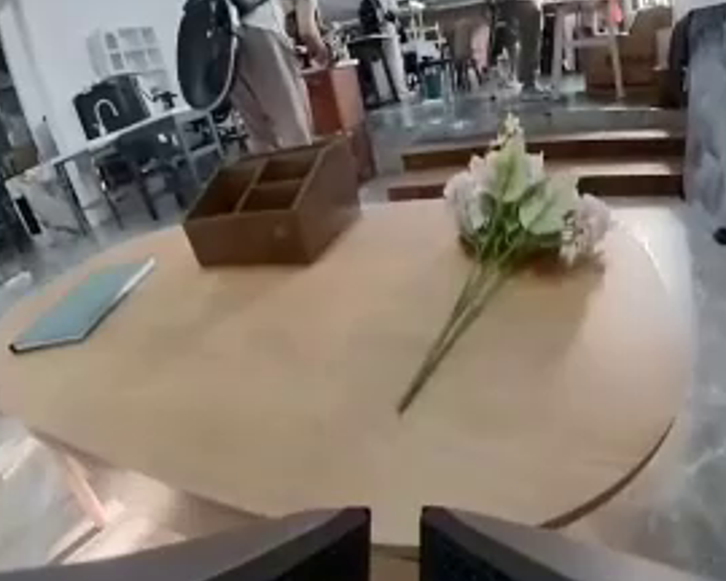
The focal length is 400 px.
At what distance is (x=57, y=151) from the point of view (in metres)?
3.702

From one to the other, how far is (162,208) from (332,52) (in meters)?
2.274

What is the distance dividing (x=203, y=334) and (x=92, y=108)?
4231 mm

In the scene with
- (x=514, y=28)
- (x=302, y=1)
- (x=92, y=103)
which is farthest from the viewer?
(x=92, y=103)

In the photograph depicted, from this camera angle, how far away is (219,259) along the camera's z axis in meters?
0.531

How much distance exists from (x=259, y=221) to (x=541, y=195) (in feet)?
1.021

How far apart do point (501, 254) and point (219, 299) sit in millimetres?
308

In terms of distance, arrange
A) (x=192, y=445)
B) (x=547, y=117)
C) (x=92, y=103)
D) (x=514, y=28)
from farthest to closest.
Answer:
(x=92, y=103), (x=514, y=28), (x=547, y=117), (x=192, y=445)

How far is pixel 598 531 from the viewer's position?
0.501 m

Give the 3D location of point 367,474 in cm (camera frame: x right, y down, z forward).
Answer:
(0.1, 10.0, 20.8)

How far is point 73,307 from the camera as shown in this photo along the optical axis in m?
0.532

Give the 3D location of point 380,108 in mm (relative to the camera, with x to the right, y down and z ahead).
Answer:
(170, -1938, 4114)

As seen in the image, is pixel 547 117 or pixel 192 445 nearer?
pixel 192 445

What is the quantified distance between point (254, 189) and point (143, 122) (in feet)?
9.901

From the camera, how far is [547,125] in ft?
7.075

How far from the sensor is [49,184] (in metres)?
3.463

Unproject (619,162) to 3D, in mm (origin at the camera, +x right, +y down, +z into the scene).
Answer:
(1244, -639, 1713)

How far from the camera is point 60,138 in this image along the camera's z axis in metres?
3.535

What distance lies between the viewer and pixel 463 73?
4.193m

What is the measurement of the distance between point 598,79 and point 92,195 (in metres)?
4.789

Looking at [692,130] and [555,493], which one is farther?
[692,130]

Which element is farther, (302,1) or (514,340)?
(302,1)

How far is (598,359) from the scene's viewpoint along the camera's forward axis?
0.239 m
